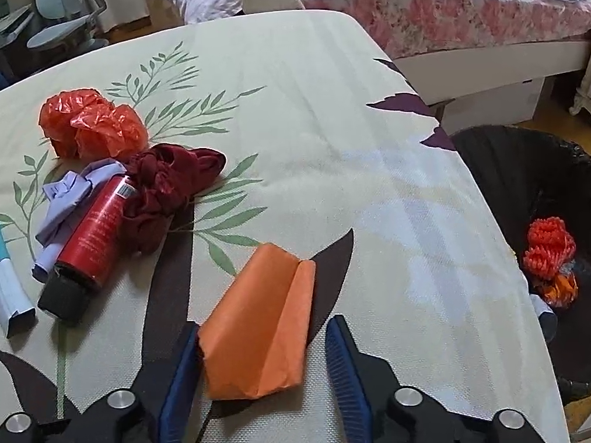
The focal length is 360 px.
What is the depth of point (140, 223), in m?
0.136
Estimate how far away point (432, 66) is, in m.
0.753
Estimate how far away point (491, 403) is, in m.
0.102
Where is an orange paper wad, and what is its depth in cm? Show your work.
Pixel: (259, 323)
Opposite edges: (209, 316), (308, 331)
Span in pixels = √((308 − 209)² + (331 − 316)²) = 100 px
True span ≈ 3.3 cm
Distance = focal length × true span / span in pixels = 360 × 3.3 / 100 = 11.9 cm
